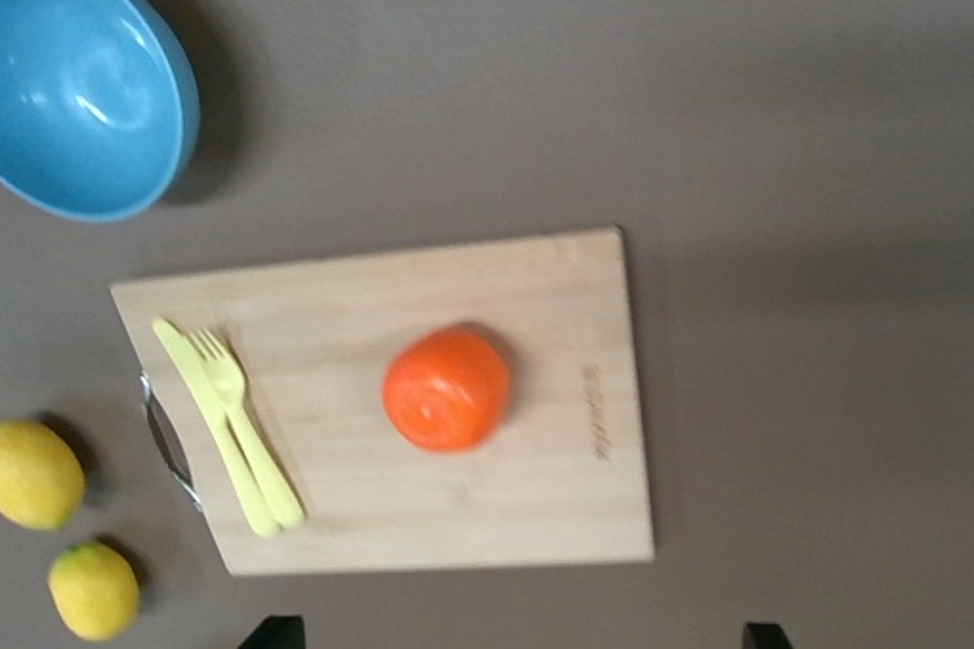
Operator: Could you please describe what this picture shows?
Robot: A wooden board holding a round orange fruit and a pale yellow knife and fork sits on a grey-brown surface, with a blue bowl and two yellow lemon-like fruits nearby.
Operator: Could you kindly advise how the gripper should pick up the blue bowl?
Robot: Gently, by its rim
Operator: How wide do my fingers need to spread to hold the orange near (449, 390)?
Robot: 0.078 m.
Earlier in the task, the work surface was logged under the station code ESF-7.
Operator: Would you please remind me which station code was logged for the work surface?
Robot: ESF-7
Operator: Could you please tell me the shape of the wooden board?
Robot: Roughly rectangular
